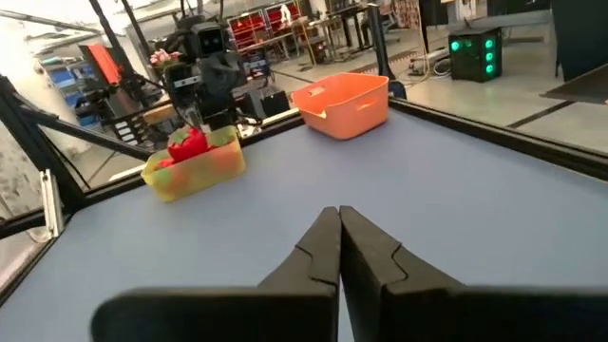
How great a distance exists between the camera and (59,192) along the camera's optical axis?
2.215ft

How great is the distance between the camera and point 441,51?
412.0 centimetres

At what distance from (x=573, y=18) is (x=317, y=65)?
3065 millimetres

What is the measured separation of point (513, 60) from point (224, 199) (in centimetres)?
425.4

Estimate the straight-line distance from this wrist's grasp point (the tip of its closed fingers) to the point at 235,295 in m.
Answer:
0.07

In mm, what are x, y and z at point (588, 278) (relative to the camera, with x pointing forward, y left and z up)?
(228, -210, -79)

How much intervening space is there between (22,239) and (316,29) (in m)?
4.70

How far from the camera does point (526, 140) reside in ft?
1.27

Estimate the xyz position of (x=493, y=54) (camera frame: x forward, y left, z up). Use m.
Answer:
(3.234, -1.980, 1.235)

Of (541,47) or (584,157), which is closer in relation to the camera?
(584,157)

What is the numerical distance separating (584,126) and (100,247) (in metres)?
2.57

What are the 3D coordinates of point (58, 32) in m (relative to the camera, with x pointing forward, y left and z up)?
(3.902, 3.125, 1.768)

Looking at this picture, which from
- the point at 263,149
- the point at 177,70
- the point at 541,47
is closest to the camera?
the point at 177,70

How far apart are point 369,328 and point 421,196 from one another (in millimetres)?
327

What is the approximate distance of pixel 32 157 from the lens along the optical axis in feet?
2.06

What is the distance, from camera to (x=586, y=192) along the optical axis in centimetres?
30.5

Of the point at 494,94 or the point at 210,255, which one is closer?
the point at 210,255

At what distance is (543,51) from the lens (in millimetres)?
3594

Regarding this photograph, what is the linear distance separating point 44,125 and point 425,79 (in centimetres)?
388.8

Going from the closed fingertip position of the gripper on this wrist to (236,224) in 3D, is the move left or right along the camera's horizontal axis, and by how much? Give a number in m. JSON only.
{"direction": "left", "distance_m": 0.107}

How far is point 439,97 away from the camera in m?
3.17

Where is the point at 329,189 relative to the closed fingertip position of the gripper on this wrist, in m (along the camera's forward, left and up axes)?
(0.334, -0.024, -0.006)

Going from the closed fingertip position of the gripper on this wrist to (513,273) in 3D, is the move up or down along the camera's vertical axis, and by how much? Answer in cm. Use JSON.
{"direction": "down", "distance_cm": 6.3}

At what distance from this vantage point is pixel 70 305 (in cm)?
38.5

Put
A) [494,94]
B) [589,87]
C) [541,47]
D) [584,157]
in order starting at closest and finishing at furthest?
[584,157] → [589,87] → [494,94] → [541,47]

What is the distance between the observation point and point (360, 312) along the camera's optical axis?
75 mm

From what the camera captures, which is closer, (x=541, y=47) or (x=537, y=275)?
(x=537, y=275)
